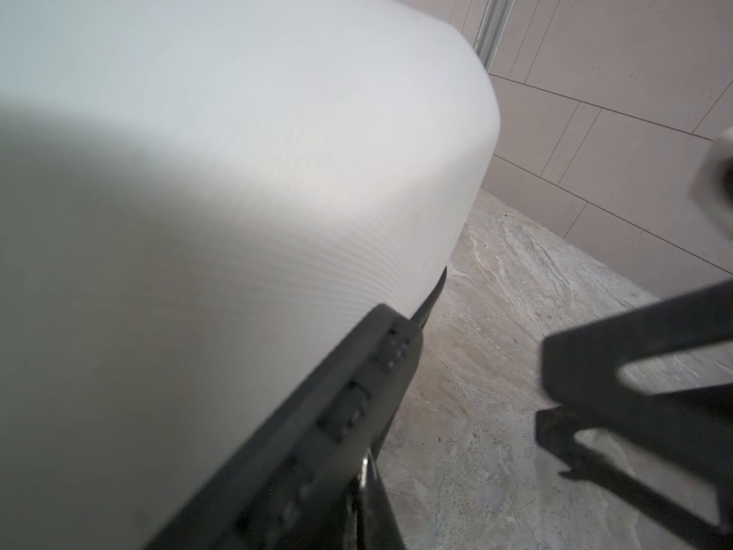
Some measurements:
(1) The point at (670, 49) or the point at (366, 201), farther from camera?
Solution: point at (670, 49)
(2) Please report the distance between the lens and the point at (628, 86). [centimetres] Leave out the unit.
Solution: 52.3
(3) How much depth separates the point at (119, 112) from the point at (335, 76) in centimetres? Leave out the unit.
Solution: 2.2
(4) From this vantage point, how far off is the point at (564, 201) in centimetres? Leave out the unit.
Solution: 62.5
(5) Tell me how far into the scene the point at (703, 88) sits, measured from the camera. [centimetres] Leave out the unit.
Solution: 45.9
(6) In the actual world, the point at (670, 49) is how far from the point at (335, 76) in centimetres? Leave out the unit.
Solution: 65.9
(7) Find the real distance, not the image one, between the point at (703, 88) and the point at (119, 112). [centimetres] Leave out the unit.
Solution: 68.0
